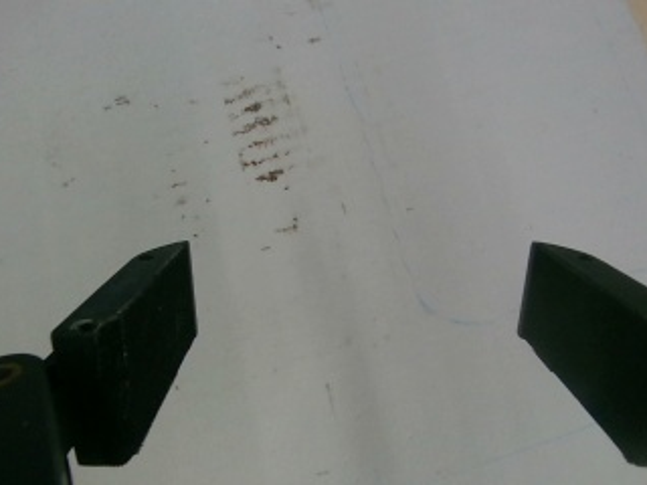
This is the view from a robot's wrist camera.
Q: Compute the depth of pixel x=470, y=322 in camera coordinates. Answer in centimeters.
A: Close to 25.2 cm.
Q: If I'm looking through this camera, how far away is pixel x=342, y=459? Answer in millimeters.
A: About 235 mm from the camera.
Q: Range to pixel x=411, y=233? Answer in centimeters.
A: Roughly 25.9 cm.
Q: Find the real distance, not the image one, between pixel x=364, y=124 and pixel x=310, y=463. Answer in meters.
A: approx 0.197 m
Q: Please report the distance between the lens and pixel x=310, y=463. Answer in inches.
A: Depth: 9.2 in.
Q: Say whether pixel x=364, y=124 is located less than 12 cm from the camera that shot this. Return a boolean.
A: False
